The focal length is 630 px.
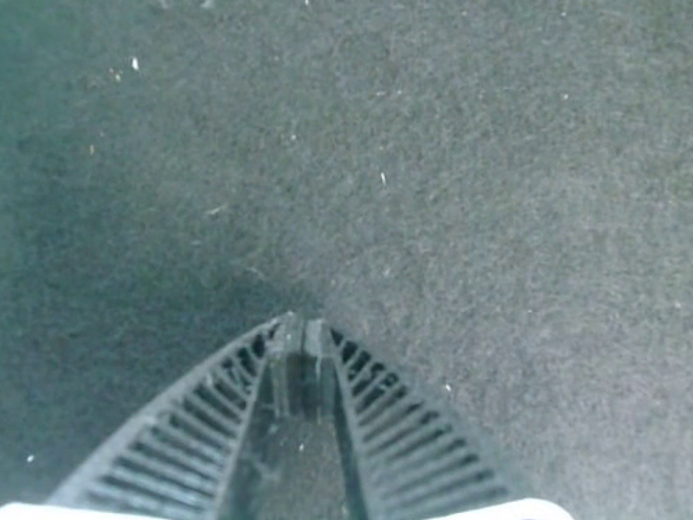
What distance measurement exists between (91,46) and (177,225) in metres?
0.055

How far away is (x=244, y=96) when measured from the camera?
0.171 m

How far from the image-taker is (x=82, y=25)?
0.171m

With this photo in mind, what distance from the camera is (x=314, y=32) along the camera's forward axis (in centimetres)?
17.3

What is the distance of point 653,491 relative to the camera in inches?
6.48

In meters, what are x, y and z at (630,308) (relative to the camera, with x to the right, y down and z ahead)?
(0.076, 0.013, 0.169)

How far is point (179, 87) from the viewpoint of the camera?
170 mm

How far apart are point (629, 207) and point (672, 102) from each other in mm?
33

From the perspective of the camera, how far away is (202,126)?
169 mm

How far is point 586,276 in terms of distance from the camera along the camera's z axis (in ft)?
0.557

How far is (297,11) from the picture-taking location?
17.3 cm

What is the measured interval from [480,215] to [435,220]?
1.2 cm

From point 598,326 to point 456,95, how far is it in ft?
0.241

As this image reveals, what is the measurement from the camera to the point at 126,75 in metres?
0.170

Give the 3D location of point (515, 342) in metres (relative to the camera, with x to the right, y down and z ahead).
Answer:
(0.045, 0.022, 0.167)

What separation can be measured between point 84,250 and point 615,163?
145 millimetres

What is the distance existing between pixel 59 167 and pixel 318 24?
0.080 metres

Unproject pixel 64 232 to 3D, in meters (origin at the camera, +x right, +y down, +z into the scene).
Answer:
(-0.074, -0.007, 0.166)
